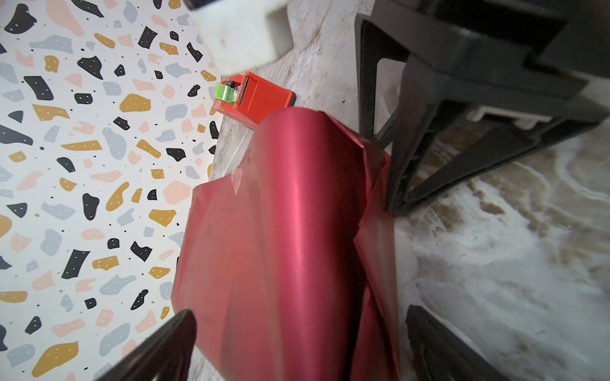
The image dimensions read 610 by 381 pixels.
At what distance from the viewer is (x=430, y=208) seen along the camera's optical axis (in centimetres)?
12.7

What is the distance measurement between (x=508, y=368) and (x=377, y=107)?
0.163 meters

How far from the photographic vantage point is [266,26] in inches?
2.70

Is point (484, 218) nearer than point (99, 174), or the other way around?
point (484, 218)

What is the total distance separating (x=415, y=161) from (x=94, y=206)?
1.967ft

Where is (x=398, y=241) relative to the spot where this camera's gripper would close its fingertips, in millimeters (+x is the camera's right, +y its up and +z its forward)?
(64, 27, 42)

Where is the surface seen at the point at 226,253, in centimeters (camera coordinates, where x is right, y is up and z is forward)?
(-5.3, -3.5, 15.0)

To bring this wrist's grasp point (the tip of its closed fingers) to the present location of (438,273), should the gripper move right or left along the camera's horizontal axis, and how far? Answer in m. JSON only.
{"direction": "right", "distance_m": 0.076}

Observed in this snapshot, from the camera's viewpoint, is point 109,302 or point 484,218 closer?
point 484,218

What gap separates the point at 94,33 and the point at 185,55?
0.178m

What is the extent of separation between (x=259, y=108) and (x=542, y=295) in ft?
0.894

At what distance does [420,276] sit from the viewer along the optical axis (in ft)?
0.402

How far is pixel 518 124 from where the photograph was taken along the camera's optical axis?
0.078 m

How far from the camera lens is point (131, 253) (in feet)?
1.573

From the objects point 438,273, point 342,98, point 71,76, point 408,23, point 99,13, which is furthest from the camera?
point 99,13

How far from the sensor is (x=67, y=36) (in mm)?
438

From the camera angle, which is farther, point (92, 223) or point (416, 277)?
point (92, 223)

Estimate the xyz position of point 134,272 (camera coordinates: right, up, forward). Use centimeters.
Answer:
(-37.4, -15.0, 48.1)

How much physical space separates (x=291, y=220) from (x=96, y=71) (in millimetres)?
637

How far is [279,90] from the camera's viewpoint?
26.7 centimetres

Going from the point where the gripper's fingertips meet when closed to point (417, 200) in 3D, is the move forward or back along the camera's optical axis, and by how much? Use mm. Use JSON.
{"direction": "forward", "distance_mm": 26}

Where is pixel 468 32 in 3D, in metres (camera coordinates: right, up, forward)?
(0.040, 0.038, 0.051)

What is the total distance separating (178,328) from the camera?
8.2 cm

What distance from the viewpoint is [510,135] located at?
0.287ft

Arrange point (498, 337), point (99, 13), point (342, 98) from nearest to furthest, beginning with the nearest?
point (498, 337), point (342, 98), point (99, 13)

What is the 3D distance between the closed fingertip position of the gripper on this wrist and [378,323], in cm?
3.6

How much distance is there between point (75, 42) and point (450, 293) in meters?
0.732
